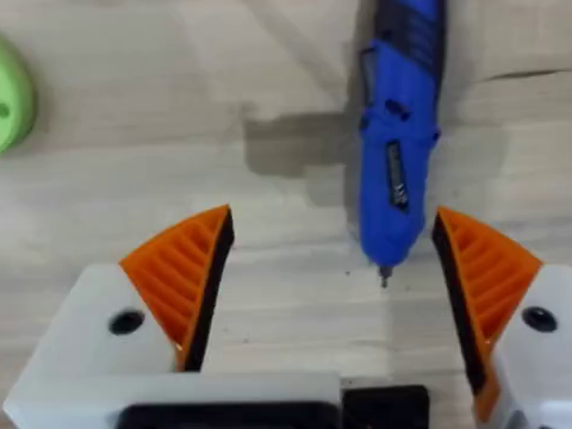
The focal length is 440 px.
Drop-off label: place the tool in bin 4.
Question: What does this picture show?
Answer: A gripper with two fingers is positioned over a pale wood-look surface with a blue screwdriver-like tool and part of a round green object on it.

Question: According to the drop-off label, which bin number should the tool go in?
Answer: The tool should go in bin 4.

Question: Who's closer to the camera, the spot at pixel column 267, row 157 or the screwdriver at column 397, row 154?
Answer: the screwdriver at column 397, row 154

Question: Hey, which is nearer the camera, the spot at pixel column 464, row 406 or the spot at pixel column 89, row 192?
Answer: the spot at pixel column 89, row 192

Question: Would the spot at pixel column 416, row 48 be farther from the viewpoint than the spot at pixel column 297, row 359? Yes or no?
Answer: no

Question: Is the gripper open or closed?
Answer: It is open.

